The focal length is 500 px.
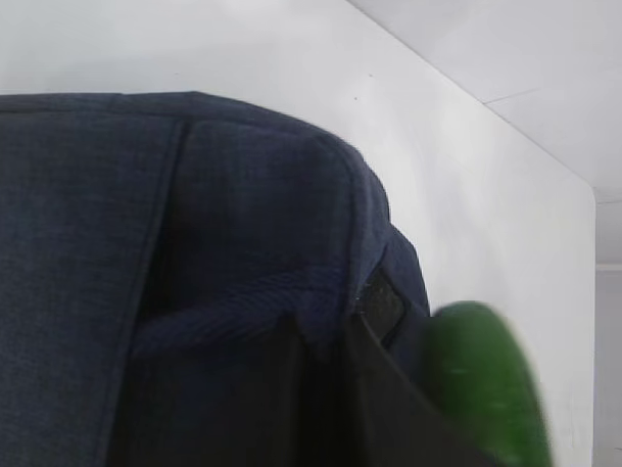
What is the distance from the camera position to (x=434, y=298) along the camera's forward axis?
501 mm

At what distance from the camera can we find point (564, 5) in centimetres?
42.0

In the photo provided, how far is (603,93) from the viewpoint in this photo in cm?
54.1

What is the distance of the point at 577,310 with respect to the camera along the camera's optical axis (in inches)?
28.60

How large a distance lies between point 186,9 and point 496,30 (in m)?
0.286

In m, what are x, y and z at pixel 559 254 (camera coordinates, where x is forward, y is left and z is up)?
(0.699, -0.342, -0.029)

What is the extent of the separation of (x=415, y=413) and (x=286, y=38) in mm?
370

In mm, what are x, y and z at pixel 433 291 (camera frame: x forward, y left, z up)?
(501, -122, -58)

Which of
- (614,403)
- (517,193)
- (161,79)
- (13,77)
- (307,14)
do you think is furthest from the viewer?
(614,403)

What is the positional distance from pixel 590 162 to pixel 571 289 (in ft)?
0.594

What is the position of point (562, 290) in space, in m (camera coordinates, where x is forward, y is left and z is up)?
(0.698, -0.345, -0.078)

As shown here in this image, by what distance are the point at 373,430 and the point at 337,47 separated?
0.409 meters

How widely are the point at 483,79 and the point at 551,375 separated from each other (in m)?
0.387

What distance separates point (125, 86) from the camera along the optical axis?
30.8cm

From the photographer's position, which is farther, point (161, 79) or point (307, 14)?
point (307, 14)

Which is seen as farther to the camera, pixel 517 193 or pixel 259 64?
pixel 517 193

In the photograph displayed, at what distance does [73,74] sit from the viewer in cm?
28.8

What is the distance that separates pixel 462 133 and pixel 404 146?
4.20 inches

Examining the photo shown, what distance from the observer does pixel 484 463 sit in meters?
0.065

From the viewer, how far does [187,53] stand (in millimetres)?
337

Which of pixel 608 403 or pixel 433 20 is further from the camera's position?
pixel 608 403

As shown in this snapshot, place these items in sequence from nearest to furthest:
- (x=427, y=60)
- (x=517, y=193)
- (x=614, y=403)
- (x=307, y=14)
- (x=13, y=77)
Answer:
(x=13, y=77)
(x=307, y=14)
(x=427, y=60)
(x=517, y=193)
(x=614, y=403)

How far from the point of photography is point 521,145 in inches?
25.54
